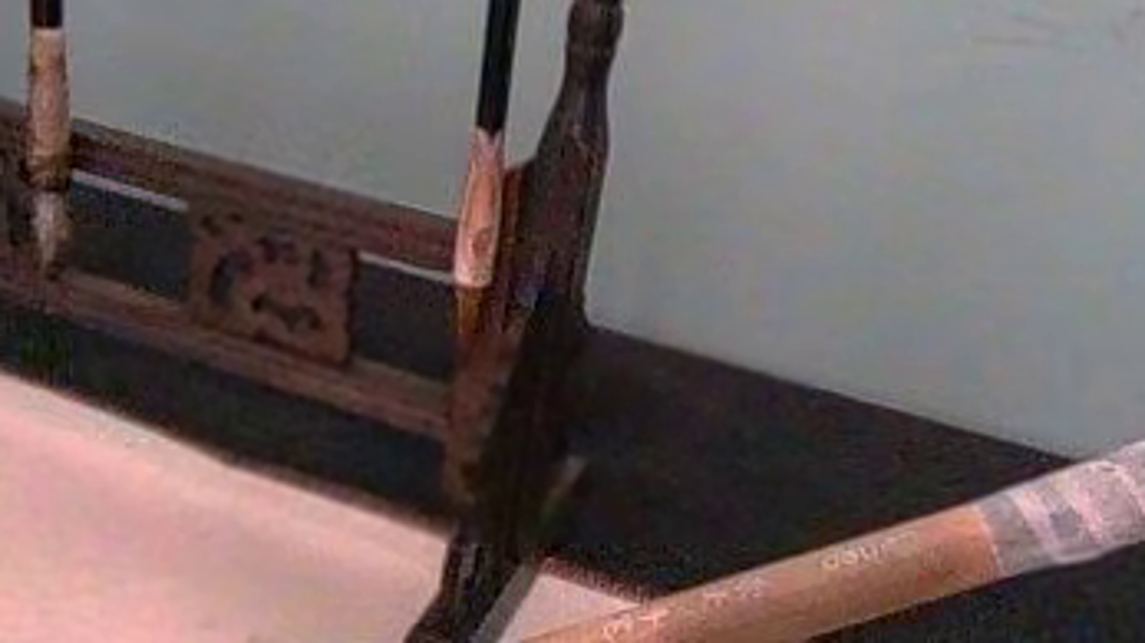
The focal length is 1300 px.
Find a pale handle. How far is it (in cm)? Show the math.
Pixel: (1097, 509)
Edges: (846, 540), (871, 619)
Span in the image = √((871 - 846)² + (619 - 540)²) = 83 px
True span ≈ 1.3 cm
Depth = focal length · true span / span in the image = 1300 · 1.3 / 83 = 20.4 cm
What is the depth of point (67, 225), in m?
0.346
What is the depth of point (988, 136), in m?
0.440
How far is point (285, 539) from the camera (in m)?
0.366
